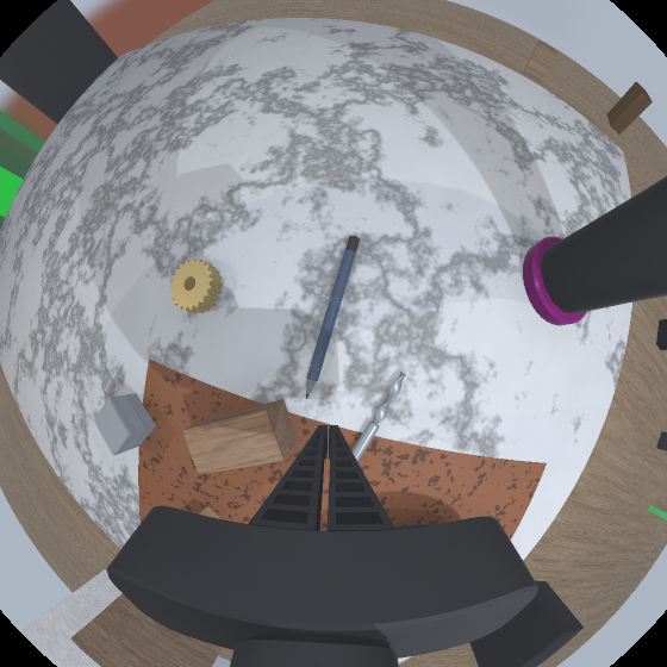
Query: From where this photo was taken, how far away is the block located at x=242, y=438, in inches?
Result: 6.9 in
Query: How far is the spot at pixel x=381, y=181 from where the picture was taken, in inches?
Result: 9.2 in
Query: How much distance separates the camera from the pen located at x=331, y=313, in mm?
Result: 217 mm
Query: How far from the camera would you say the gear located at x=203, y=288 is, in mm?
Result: 216 mm
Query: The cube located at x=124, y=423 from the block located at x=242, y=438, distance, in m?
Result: 0.136 m
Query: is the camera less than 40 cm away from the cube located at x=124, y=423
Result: Yes
